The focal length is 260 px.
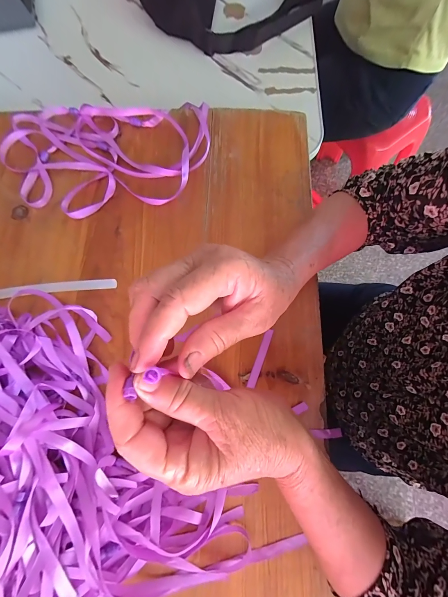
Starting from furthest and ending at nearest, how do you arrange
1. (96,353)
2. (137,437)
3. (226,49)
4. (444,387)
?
(226,49)
(96,353)
(444,387)
(137,437)

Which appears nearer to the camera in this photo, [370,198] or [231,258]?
[231,258]

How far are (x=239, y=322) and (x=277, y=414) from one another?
0.064 meters

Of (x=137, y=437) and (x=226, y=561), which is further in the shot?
(x=226, y=561)

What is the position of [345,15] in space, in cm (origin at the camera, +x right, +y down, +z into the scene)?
(28.0, -62.8, 61.3)

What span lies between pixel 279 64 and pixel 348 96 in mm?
257

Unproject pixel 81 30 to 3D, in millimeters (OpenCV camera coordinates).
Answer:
(-261, -501, 570)

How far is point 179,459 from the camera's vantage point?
0.140m

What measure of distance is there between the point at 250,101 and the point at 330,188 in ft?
3.017

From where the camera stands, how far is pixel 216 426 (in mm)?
141

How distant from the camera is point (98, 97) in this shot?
0.509 meters

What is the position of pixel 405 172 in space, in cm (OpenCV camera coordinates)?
(19.3, -12.9, 26.3)

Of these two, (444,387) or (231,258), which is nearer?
(231,258)

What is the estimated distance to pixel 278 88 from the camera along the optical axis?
49.3 cm

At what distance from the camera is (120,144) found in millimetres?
408

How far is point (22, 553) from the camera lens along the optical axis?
0.232m

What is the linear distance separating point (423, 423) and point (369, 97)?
2.464 feet

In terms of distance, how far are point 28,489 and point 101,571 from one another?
0.347 ft

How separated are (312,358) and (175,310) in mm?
214

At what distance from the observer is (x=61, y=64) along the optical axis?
1.801 ft

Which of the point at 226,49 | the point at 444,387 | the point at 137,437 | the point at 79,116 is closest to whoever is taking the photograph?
the point at 137,437

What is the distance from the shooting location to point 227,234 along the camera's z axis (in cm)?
34.7

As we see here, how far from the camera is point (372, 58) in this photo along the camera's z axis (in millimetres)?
607
